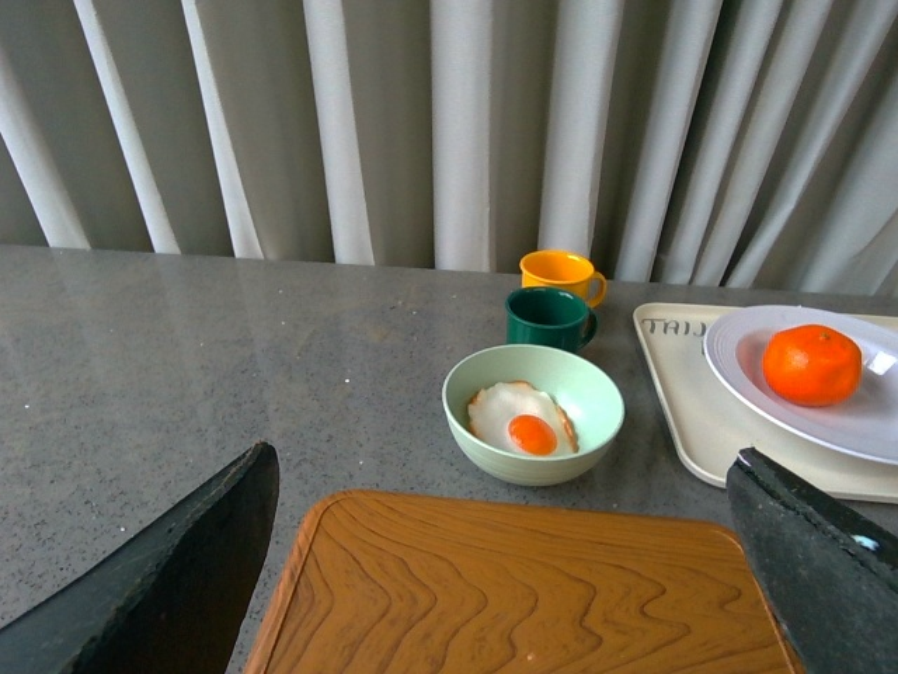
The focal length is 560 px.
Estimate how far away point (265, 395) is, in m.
0.490
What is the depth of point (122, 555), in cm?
7.0
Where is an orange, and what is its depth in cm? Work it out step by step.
Pixel: (811, 365)
Edges: (812, 325), (812, 406)
Apparent span = 406 - 325 = 81 px
Actual span: about 7.0 cm
Depth = focal length * actual span / apparent span = 560 * 7.0 / 81 = 48.4 cm
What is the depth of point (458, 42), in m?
0.546
